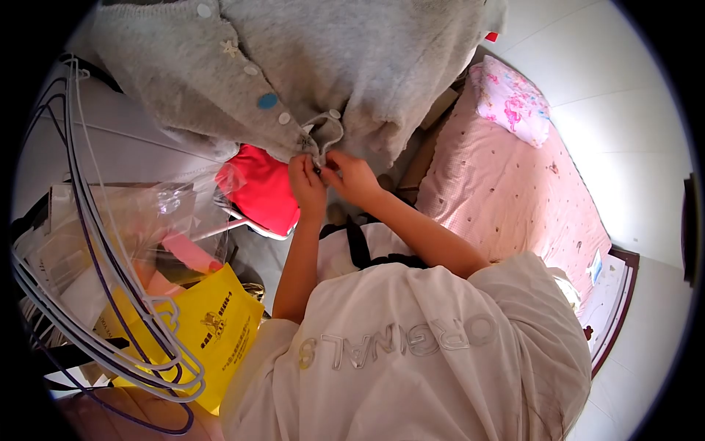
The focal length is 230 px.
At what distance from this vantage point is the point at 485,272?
0.269 meters

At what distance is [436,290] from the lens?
0.673 ft

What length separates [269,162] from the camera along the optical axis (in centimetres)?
79.2

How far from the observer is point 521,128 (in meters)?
0.717

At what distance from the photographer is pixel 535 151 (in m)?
0.789

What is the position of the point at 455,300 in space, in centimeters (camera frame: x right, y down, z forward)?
(9.5, 6.6, 19.0)

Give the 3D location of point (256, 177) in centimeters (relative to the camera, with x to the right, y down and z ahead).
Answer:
(-35.3, -19.1, 74.3)

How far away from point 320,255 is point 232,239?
964 millimetres

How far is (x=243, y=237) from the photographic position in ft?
3.919

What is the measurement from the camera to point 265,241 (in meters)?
1.248

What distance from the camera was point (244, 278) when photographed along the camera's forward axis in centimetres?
119.8

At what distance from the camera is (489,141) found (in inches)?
29.96

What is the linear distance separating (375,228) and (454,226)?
46.3 cm

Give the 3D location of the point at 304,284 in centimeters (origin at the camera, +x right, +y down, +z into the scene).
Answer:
(-8.6, 9.3, 37.1)

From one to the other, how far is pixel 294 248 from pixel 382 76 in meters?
0.295
